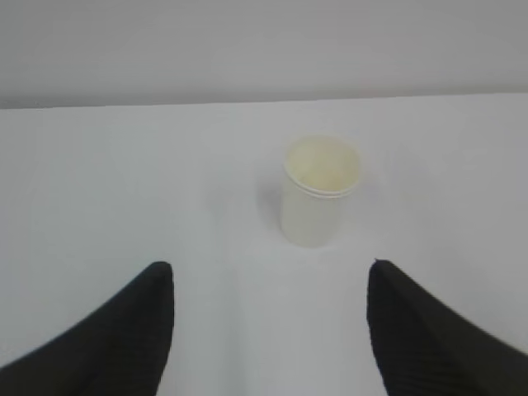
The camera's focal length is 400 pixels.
The length of the paper cup is about 98 mm.
The paper cup is at a depth of 357 mm.
Side to side, the width of the paper cup is about 52 mm.
